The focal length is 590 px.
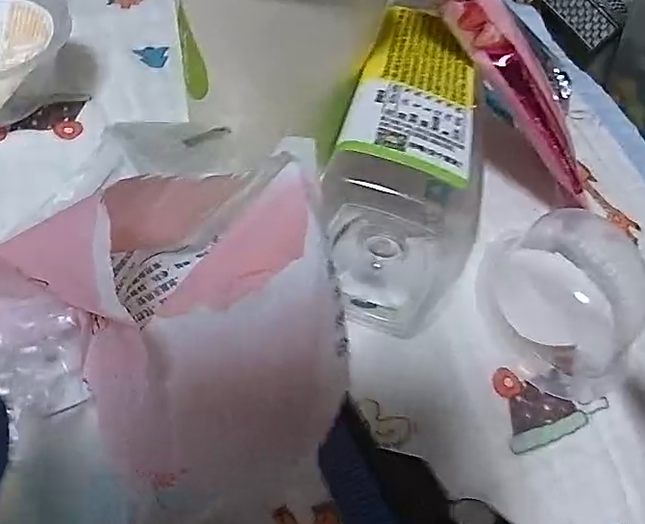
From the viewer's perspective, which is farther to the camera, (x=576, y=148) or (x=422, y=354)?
(x=576, y=148)

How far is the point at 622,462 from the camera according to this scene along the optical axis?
0.176m

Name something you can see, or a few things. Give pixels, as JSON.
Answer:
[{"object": "crumpled pink-and-clear wrapper", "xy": [161, 328]}, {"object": "clear bottle", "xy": [401, 193]}]

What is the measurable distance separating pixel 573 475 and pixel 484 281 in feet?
0.246

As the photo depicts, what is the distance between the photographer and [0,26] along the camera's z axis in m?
0.197

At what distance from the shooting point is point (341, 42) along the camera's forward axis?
6.40 inches

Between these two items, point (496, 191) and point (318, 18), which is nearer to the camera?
point (318, 18)

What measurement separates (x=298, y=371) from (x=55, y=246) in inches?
2.35

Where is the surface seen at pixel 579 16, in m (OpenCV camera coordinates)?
(0.485, -0.417, 0.928)

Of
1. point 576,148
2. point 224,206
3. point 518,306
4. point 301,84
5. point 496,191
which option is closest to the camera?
point 224,206

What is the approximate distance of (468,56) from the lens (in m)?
0.189

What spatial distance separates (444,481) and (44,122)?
0.190m

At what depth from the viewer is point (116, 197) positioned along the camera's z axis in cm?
12.3

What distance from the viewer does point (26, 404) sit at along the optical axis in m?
0.129

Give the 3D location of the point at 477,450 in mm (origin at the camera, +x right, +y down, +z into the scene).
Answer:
(48, 55, 167)

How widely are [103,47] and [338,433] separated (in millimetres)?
214

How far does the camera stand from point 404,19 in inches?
8.15

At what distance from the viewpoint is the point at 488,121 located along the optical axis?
0.273m
